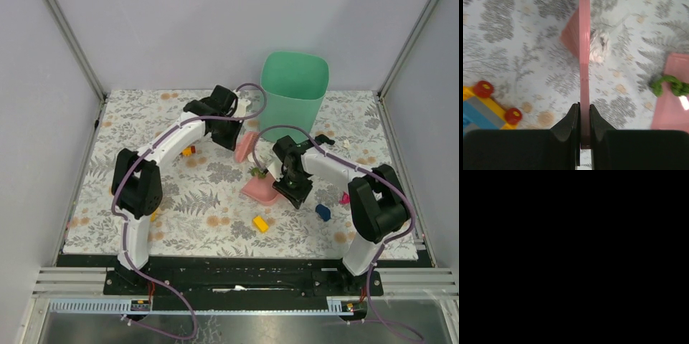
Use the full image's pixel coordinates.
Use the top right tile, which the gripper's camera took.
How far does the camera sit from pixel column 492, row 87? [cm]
26.5 cm.
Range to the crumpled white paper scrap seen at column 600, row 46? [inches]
8.7 in.
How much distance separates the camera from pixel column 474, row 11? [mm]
238 mm.
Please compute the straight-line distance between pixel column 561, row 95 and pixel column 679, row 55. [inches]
8.0 in.
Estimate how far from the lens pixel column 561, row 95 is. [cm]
26.2 cm.
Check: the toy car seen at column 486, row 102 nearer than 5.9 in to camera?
No.
